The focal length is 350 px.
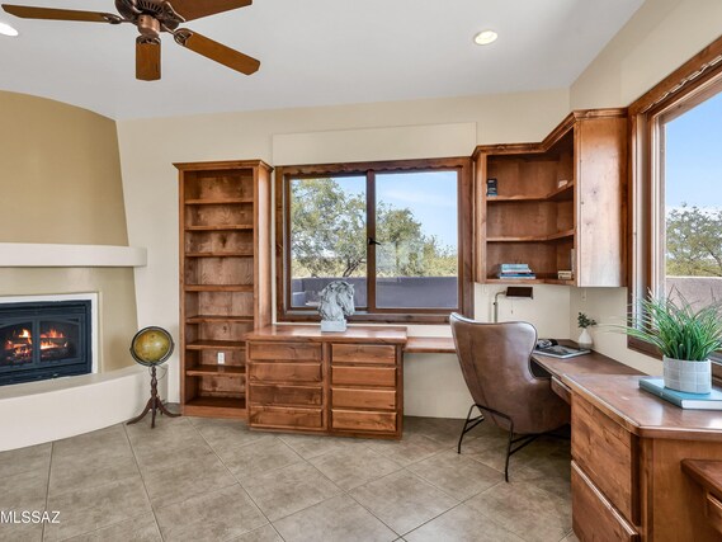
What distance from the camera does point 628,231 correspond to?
7.22ft

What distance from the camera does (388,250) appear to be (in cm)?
330

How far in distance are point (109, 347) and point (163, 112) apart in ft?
7.57

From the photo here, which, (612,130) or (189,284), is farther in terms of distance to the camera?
(189,284)

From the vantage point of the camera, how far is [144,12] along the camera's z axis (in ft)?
5.16

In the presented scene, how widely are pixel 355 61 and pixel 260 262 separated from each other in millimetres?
1794

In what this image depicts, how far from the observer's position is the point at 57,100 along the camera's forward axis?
3.08 meters

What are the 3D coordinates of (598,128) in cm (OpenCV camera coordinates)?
(149, -90, 225)

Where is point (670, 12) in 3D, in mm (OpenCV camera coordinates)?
(1608, -1345, 1865)

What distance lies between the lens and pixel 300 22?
7.14ft

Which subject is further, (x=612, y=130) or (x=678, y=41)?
(x=612, y=130)

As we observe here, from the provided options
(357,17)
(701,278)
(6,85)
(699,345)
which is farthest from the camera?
(6,85)

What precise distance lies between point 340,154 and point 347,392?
2094 millimetres

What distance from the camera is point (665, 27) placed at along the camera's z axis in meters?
1.90

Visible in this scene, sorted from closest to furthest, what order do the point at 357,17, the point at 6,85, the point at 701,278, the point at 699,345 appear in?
1. the point at 699,345
2. the point at 701,278
3. the point at 357,17
4. the point at 6,85

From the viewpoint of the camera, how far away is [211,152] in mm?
3483

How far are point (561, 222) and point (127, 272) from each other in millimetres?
4036

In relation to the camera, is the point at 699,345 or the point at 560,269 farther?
the point at 560,269

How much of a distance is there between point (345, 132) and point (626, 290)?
98.3 inches

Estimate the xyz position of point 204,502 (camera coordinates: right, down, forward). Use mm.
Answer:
(-903, 1334, 2026)

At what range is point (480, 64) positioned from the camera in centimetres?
265

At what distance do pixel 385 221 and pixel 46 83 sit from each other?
2.99 metres

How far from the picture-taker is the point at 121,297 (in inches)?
134
